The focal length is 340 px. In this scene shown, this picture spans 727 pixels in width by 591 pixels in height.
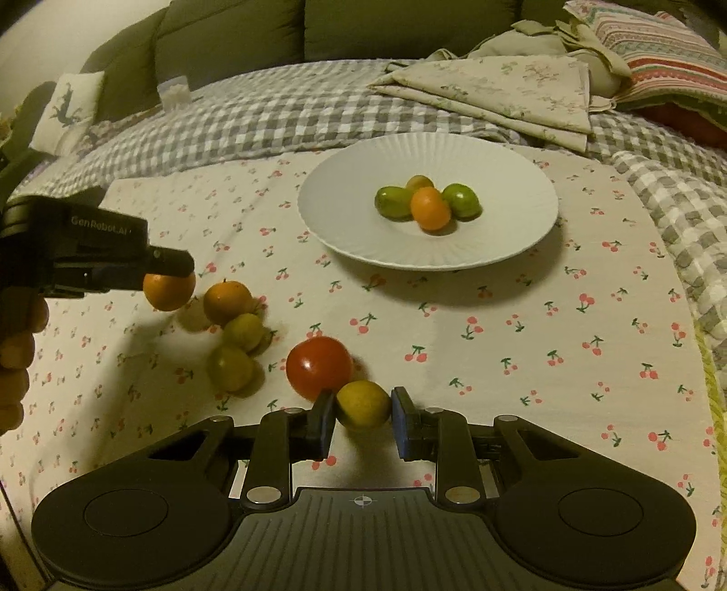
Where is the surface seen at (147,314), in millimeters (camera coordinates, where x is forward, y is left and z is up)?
(256, 191, 0)

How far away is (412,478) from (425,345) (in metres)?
0.08

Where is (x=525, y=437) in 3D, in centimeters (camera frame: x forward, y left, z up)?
(7.9, -4.3, -3.3)

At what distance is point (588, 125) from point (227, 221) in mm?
435

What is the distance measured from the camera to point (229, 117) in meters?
0.43

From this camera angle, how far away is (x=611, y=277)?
20.3 centimetres

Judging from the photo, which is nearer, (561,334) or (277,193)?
(561,334)

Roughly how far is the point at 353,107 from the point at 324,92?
0.09m

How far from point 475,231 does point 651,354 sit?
16.4cm

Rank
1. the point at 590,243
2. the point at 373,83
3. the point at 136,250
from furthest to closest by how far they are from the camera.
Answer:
the point at 373,83
the point at 590,243
the point at 136,250

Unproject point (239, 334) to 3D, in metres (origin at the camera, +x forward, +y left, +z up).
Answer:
(0.208, 0.080, -0.013)

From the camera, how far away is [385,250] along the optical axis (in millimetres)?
235

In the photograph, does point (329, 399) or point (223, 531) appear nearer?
point (223, 531)

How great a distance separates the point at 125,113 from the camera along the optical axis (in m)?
0.86

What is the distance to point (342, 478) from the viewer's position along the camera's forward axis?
158mm

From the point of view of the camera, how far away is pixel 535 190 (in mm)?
243

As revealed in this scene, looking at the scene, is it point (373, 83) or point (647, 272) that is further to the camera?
point (373, 83)

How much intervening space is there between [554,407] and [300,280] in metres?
0.20

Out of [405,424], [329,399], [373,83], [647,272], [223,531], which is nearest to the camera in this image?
[223,531]

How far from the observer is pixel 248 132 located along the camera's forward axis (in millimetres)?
412

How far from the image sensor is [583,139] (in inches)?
11.89

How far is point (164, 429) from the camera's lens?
0.605 ft

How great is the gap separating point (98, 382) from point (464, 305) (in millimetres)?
294
